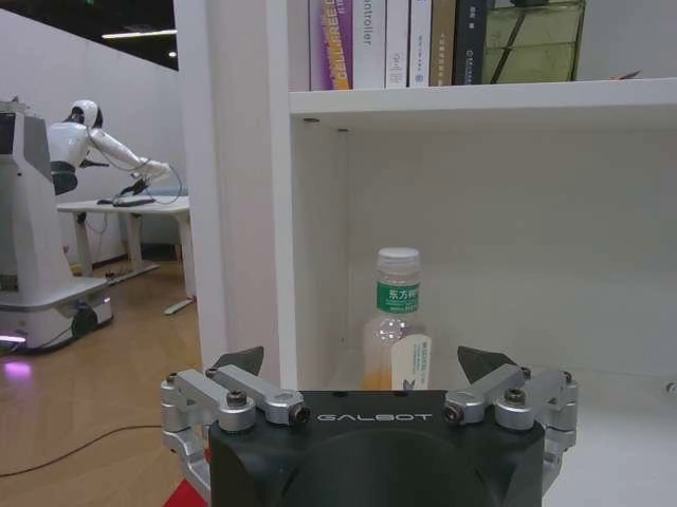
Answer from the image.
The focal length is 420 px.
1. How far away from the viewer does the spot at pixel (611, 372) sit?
Close to 57.1 centimeters.
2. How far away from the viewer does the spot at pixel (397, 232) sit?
Close to 59.7 centimeters.
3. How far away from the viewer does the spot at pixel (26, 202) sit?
Close to 211.6 centimeters.
